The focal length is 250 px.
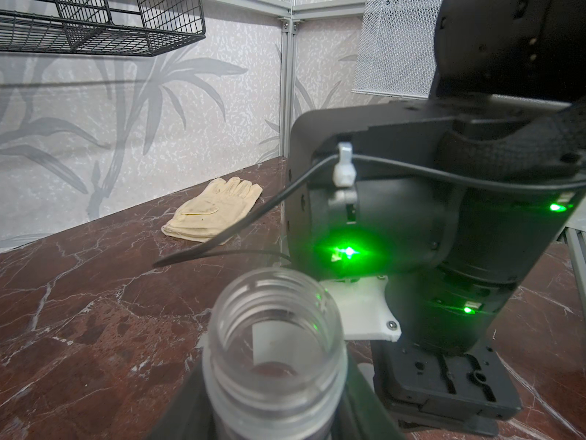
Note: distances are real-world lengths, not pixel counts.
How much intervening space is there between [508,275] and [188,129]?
644 millimetres

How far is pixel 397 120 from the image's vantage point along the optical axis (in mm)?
88

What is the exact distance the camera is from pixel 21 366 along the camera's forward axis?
9.21 inches

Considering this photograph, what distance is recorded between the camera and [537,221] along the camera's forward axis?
0.106 metres

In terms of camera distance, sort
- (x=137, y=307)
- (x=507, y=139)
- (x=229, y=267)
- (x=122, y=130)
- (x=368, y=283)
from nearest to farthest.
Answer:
(x=507, y=139)
(x=368, y=283)
(x=137, y=307)
(x=229, y=267)
(x=122, y=130)

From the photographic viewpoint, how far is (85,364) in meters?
0.242

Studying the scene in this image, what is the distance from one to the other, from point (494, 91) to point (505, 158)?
0.039 metres

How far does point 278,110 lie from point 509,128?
2.665 ft

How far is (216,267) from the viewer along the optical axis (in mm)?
378

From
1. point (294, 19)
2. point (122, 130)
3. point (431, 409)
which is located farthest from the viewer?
point (294, 19)

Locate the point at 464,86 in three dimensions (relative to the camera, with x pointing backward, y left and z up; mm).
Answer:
(-119, -78, 57)

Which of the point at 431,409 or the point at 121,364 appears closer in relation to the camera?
the point at 431,409

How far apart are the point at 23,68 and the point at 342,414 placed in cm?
58.6

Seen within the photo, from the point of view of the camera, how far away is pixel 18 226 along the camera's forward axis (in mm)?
396

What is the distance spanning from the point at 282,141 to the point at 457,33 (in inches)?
31.38

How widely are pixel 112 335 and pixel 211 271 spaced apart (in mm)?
140

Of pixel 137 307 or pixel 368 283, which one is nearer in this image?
pixel 368 283

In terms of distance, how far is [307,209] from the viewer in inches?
3.64

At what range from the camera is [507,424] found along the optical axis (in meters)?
0.241

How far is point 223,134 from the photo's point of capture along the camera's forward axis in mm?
688

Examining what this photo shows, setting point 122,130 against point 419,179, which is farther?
point 122,130

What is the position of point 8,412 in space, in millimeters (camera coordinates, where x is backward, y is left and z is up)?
(-203, 256, -162)

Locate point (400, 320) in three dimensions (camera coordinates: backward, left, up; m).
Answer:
(-0.162, -0.067, -0.059)
